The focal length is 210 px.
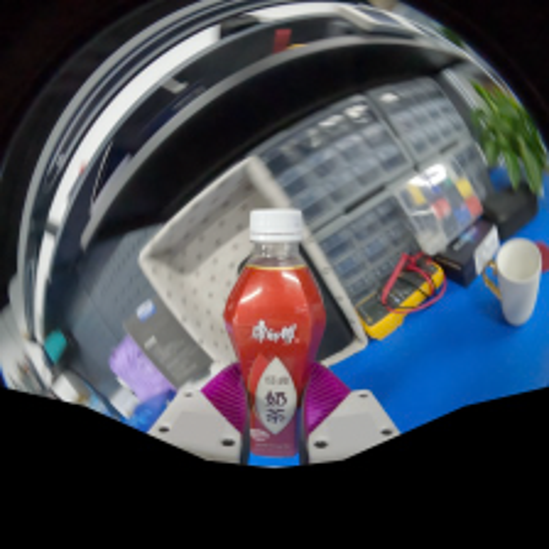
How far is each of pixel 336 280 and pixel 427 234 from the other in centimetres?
19.3

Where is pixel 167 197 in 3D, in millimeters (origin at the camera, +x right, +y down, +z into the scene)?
(-247, -174, 423)

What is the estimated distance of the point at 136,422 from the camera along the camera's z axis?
31.0 cm

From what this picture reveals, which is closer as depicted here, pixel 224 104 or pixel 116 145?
pixel 224 104

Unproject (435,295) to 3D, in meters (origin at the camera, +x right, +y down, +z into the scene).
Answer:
(0.277, 0.038, 0.295)

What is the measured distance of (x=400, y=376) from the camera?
23.1cm

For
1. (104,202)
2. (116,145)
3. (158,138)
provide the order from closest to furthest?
(158,138) → (104,202) → (116,145)

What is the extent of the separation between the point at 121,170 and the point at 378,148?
474 millimetres

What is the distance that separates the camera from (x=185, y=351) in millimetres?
399

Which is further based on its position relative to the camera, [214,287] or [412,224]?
[214,287]

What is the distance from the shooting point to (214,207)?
1.074 feet

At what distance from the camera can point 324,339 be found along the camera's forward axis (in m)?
0.330

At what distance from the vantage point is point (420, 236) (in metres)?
0.303

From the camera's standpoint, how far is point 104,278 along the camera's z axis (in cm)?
63.2

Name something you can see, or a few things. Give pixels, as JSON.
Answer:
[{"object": "blue table", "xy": [479, 344]}, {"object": "grey mesh partition", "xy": [116, 273]}, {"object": "white mug", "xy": [515, 278]}, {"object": "green plant", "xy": [520, 136]}]

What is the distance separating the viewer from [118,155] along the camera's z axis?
0.994 ft

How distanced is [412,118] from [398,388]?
495 mm

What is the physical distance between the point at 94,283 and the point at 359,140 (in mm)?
1009
